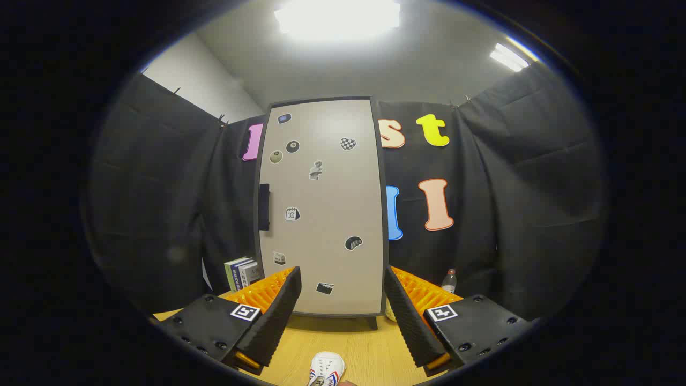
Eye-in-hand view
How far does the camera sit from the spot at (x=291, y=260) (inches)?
19 inches
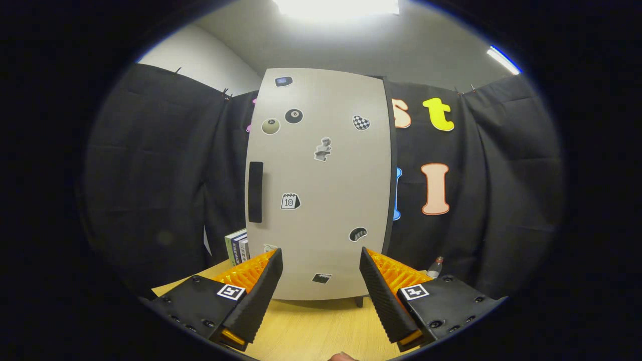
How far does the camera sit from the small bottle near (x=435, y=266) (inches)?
18 inches
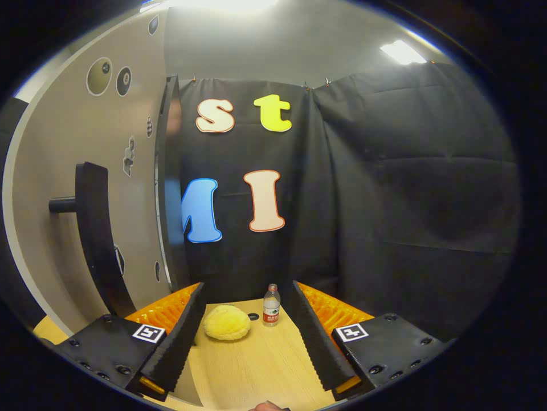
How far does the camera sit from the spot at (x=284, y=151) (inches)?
34 inches
